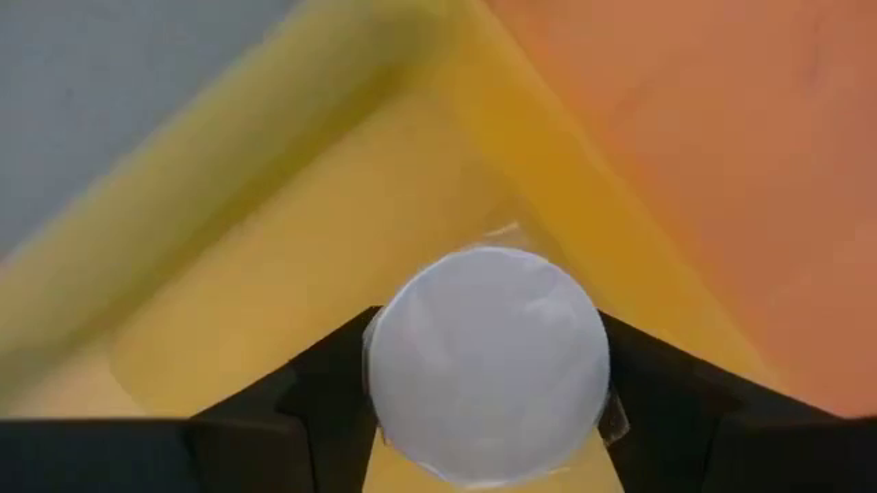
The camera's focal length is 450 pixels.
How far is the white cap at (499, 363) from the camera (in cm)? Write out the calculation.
Actual span: about 4.4 cm
Edge pixels: (373, 402), (603, 331)
Apparent span = sqrt((603 - 373)^2 + (402 - 331)^2) = 241 px
Distance = focal length * actual span / apparent span = 450 * 4.4 / 241 = 8.2 cm
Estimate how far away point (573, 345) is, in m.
0.081
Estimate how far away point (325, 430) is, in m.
0.066
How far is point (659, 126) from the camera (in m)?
0.162
